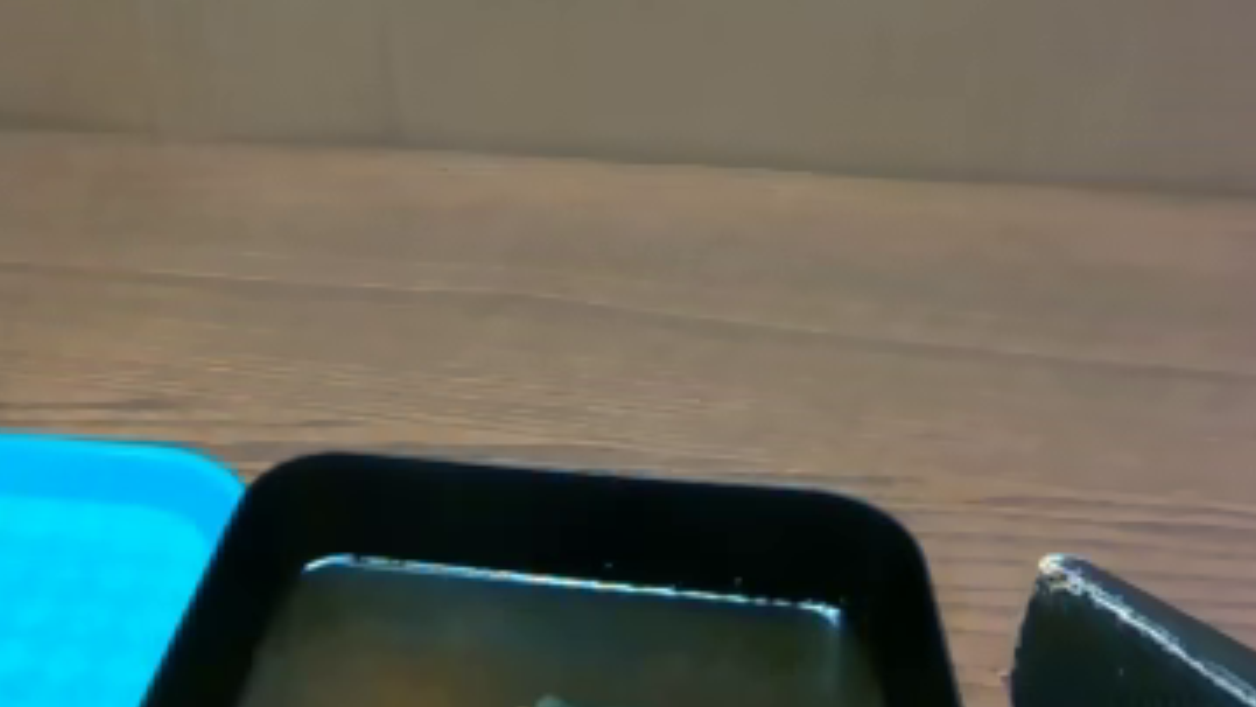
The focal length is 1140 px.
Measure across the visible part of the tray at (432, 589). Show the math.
Physical size ≈ 18.8 cm
Edges: (173, 644), (942, 644)
Size in the image = 942 − 173 = 769 px
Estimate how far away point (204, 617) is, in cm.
29.1
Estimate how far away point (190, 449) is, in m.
0.412
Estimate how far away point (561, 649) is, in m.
0.316
